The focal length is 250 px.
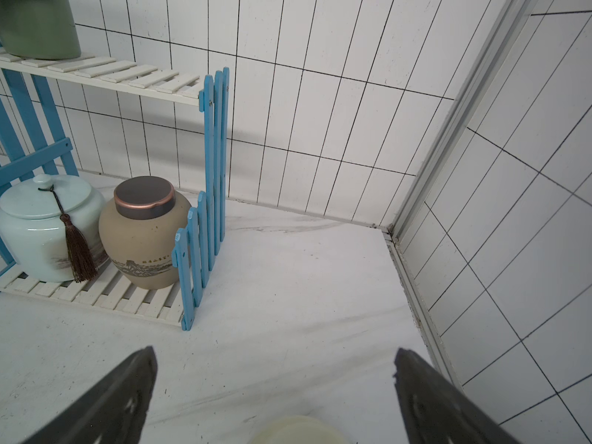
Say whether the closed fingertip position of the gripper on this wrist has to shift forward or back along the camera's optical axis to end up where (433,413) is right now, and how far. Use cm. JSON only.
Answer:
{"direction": "back", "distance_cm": 1.7}

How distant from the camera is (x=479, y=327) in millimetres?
423

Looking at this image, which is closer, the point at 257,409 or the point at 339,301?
the point at 257,409

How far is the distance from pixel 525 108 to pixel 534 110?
18 mm

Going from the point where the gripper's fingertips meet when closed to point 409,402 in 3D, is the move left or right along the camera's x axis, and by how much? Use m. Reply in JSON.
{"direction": "right", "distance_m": 0.047}

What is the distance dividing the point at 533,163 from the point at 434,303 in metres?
0.280

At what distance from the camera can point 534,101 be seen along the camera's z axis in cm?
39.6

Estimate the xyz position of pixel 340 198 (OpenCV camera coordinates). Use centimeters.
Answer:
(11.2, -5.7, 65.5)

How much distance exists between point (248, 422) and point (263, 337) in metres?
0.100

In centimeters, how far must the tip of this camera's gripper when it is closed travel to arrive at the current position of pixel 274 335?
30.0

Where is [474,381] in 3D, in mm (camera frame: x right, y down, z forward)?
(278, 234, 415)

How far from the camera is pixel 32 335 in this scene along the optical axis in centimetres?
29.4

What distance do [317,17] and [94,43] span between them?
0.455 metres

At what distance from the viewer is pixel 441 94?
518 millimetres

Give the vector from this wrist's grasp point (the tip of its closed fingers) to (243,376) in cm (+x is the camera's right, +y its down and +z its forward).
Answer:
(-6.2, 13.8, 22.6)

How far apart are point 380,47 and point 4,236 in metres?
0.643

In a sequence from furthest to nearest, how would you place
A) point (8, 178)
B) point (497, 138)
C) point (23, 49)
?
point (497, 138), point (8, 178), point (23, 49)

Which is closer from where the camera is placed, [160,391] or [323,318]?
[160,391]

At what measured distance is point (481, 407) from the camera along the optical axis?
395mm

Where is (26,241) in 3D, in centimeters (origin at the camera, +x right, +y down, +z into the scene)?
(-33.7, 2.3, 28.1)

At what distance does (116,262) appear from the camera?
1.004 feet

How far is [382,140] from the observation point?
0.571m

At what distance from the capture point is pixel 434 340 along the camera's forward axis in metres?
0.488

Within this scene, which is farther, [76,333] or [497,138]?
[497,138]

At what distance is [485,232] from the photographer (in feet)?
1.444

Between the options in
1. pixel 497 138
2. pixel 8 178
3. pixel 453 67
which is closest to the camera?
pixel 8 178

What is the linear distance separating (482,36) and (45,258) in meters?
0.762
